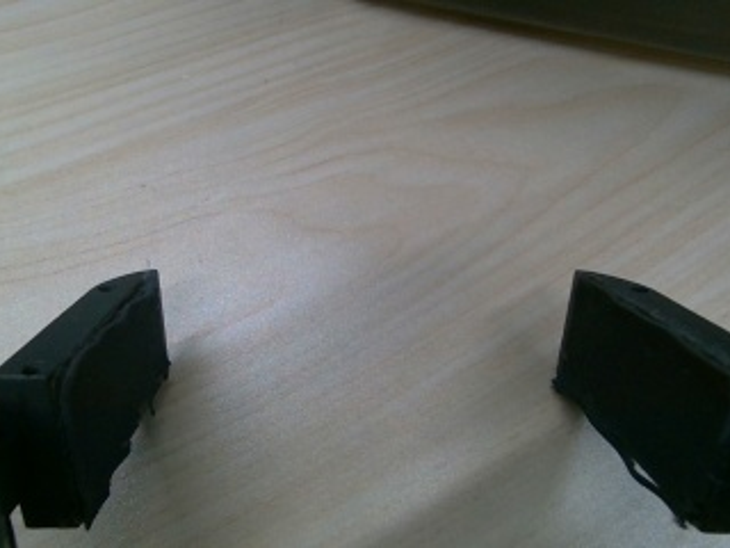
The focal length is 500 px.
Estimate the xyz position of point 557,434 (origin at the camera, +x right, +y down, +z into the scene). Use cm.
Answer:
(3.7, 3.1, 10.0)

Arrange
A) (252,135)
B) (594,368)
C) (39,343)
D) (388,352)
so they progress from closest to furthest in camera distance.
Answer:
1. (39,343)
2. (594,368)
3. (388,352)
4. (252,135)

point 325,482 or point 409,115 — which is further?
point 409,115

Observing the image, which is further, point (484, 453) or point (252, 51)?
point (252, 51)

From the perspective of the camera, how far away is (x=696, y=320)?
72 millimetres

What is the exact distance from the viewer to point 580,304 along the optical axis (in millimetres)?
86

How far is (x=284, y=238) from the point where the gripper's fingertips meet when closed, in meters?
0.024

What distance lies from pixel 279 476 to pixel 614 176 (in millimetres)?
109

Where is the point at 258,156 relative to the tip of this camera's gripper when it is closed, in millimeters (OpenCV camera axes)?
(-27, -38, 14)

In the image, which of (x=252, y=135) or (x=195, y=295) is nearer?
(x=195, y=295)

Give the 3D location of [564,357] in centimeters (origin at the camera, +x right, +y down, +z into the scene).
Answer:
(3.8, 1.6, 9.9)

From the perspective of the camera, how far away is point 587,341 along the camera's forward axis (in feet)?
0.279

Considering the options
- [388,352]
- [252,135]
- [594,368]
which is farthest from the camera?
[252,135]

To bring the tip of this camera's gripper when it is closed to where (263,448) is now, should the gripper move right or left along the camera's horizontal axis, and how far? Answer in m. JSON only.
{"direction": "left", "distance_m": 0.019}

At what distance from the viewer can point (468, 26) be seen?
15.7 centimetres

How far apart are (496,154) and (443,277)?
4.0cm

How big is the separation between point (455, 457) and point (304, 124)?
91 mm

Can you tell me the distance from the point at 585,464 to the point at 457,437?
0.080ft

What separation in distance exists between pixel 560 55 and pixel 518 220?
2.49 inches

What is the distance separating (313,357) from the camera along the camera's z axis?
104mm

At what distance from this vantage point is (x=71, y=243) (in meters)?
0.112

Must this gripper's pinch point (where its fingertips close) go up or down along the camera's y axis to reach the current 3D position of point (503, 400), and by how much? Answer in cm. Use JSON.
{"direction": "down", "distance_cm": 1.8}

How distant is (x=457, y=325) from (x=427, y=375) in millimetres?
13

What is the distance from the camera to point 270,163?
127mm

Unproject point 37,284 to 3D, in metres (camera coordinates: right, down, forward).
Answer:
(-0.075, 0.002, 0.106)

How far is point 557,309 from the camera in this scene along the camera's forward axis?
0.372 feet

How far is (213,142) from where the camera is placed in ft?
0.422
